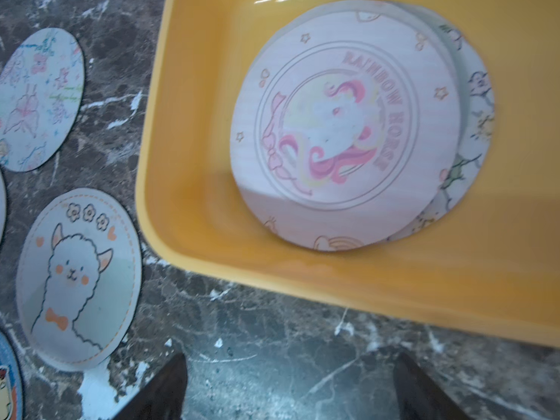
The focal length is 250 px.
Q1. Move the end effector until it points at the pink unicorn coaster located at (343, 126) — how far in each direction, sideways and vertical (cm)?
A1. 3.8 cm to the right, 4.5 cm up

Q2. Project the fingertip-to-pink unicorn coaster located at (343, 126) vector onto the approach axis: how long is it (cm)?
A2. 13.6 cm

